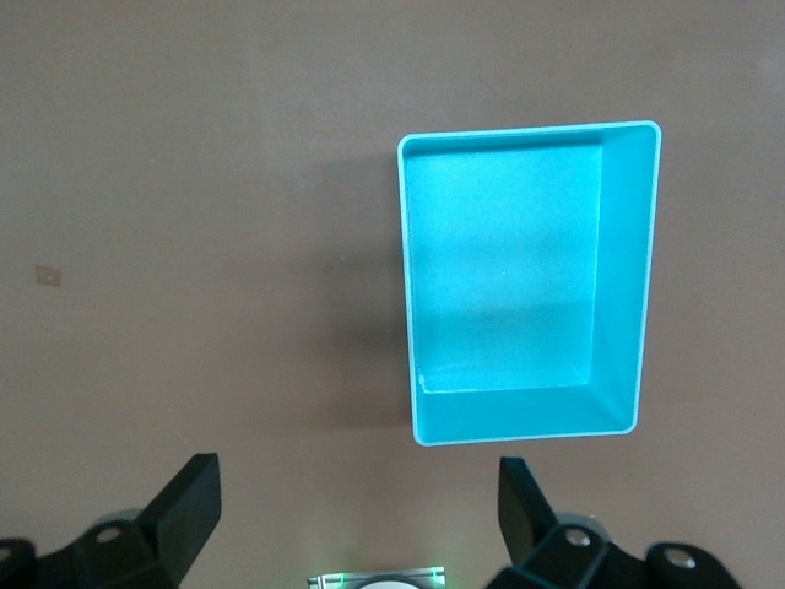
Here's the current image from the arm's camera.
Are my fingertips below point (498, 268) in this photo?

Yes.

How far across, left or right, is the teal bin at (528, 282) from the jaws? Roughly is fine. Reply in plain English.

The lateral shift required before the jaws line up with the teal bin at (528, 282) is 17cm right.

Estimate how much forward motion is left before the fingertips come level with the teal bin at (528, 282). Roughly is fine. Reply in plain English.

Projected onto the approach axis, the distance from the fingertips to the teal bin at (528, 282) comes to 41cm.

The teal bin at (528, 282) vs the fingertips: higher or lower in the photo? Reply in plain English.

The teal bin at (528, 282) is higher in the photo.

